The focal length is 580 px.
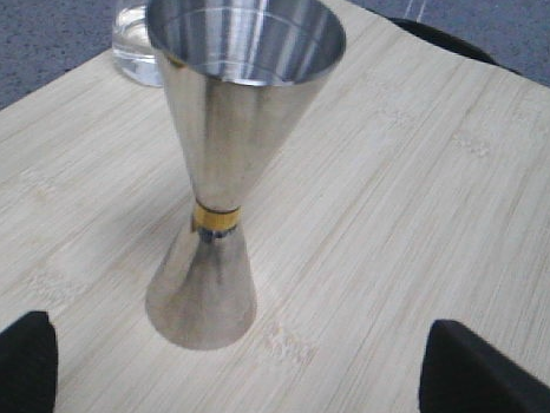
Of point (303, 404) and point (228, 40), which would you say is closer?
point (228, 40)

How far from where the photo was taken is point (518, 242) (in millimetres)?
265

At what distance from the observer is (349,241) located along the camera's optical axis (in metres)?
0.25

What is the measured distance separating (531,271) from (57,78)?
0.24m

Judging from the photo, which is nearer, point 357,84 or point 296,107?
point 296,107

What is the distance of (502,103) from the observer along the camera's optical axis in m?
0.34

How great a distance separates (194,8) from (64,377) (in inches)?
4.82

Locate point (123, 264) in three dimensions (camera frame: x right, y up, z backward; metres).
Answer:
(-0.058, -0.022, -0.220)

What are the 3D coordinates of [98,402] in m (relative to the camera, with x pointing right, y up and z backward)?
(-0.056, -0.062, -0.183)

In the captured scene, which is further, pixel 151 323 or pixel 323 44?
pixel 151 323

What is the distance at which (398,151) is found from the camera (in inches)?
11.59

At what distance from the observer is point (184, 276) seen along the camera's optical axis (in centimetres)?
19.3

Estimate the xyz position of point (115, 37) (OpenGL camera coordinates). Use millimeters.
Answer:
(-79, 84, -284)

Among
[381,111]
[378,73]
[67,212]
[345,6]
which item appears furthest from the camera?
[345,6]

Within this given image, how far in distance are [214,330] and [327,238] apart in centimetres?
6.8

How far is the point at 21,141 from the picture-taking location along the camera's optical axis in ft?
0.83

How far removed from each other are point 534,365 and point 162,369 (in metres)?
0.14

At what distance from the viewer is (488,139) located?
31.4 cm

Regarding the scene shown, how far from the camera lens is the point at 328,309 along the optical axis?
22.3 cm

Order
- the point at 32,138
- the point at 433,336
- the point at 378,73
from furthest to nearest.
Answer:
1. the point at 378,73
2. the point at 32,138
3. the point at 433,336

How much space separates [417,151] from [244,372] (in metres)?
0.15

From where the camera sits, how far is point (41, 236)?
221 millimetres

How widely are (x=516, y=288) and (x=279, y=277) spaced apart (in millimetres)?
99
